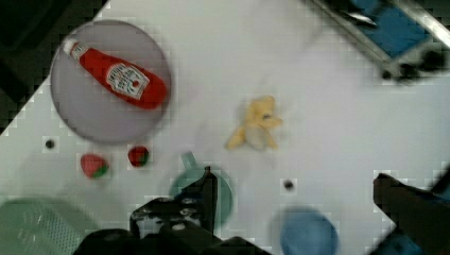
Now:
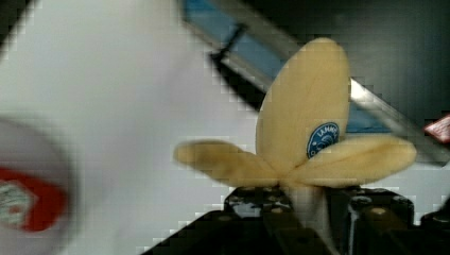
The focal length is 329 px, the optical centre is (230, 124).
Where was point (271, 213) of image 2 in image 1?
on the gripper
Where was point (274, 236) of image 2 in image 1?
on the gripper
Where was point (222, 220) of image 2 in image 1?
on the gripper
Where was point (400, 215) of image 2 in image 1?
on the gripper
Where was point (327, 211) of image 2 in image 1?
moved
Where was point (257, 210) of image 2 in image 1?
on the gripper
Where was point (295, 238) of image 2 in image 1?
on the gripper
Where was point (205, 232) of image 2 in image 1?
on the gripper
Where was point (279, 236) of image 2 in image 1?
on the gripper
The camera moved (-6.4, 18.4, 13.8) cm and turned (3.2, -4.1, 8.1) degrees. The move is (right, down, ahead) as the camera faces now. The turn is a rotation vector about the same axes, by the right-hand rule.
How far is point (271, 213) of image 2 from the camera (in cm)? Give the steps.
Match in image 1: it moves with the camera, so can't triangulate
Depth ≈ 11.4 cm
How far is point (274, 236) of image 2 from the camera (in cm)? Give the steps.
Match in image 1: it moves with the camera, so can't triangulate
Depth ≈ 9.2 cm
